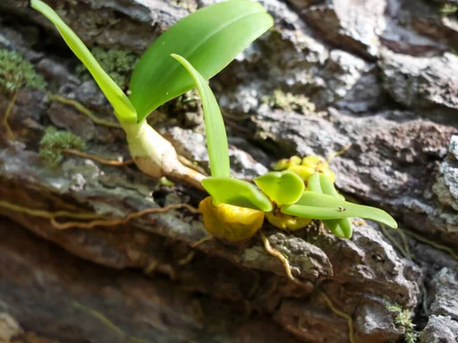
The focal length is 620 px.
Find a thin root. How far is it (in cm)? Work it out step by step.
Location: (121, 219)
Endpoints: (55, 226), (195, 208)
Size in pixels = √((195 − 55)² + (226 − 208)²) = 141 px
Real size ≈ 3.4 cm
Depth = focal length × real size ÷ size in pixels = 620 × 3.4 ÷ 141 = 15.0 cm
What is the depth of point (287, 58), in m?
0.155
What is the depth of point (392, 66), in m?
0.152
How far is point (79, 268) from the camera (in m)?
0.167
